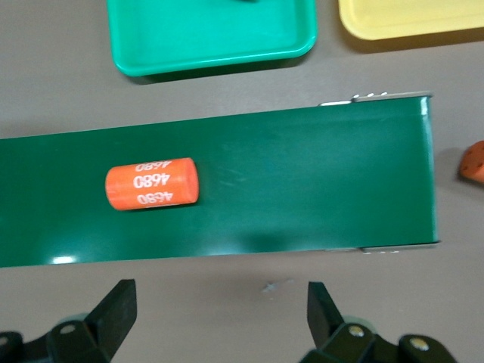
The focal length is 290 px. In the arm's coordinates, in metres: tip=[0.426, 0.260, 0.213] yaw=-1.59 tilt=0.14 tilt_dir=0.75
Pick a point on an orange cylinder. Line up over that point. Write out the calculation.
Orange cylinder: pixel (165, 183)
Where the gripper would land: (246, 237)
Gap right in the picture ≈ -0.074 m
Gap up in the picture ≈ 0.059 m
Picture right, in the arm's axes = (cos(yaw), sin(yaw)) = (cos(-1.59), sin(-1.59)) = (-0.019, -1.000)
Picture up, in the arm's axes = (-sin(yaw), cos(yaw)) = (1.000, -0.019)
Move = gap right · picture right + gap up · picture up = -0.074 · (-0.019, -1.000) + 0.059 · (1.000, -0.019) = (0.060, 0.073) m
Goal = tip + move = (0.426, 0.260) + (0.060, 0.073) = (0.486, 0.333) m
Length of the move = √(0.060² + 0.073²) = 0.094 m
Lined up to begin with (within 0.02 m)? 0.094 ≥ 0.02, so no
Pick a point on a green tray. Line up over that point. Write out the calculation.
Green tray: pixel (330, 177)
Where the gripper would land: (246, 237)
Gap right in the picture ≈ 0.088 m
Gap up in the picture ≈ 0.062 m
Picture right, in the arm's axes = (cos(yaw), sin(yaw)) = (cos(-1.59), sin(-1.59)) = (-0.019, -1.000)
Picture up, in the arm's axes = (-sin(yaw), cos(yaw)) = (1.000, -0.019)
Move = gap right · picture right + gap up · picture up = 0.088 · (-0.019, -1.000) + 0.062 · (1.000, -0.019) = (0.060, -0.089) m
Goal = tip + move = (0.426, 0.260) + (0.060, -0.089) = (0.486, 0.171) m
Length of the move = √(0.060² + (-0.089)²) = 0.107 m
Lined up to begin with (within 0.02 m)? 0.107 ≥ 0.02, so no
